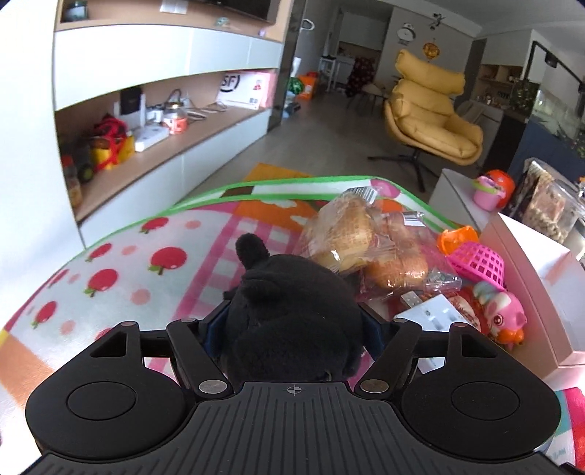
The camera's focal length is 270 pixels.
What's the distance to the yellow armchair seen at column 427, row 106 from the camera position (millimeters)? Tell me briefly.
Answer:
About 1844 mm from the camera.
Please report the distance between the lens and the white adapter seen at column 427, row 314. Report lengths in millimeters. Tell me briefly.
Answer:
Maybe 174 mm.
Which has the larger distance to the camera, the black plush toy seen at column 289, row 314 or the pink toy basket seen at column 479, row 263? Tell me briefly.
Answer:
The pink toy basket, by depth.
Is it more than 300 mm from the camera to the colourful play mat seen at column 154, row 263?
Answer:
No
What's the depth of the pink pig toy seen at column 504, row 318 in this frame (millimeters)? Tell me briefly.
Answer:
Somewhere near 174 mm.
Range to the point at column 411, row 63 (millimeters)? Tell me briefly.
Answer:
1770 mm.
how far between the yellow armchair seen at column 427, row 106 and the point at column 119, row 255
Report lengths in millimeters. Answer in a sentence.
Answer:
They're about 2335 mm apart.
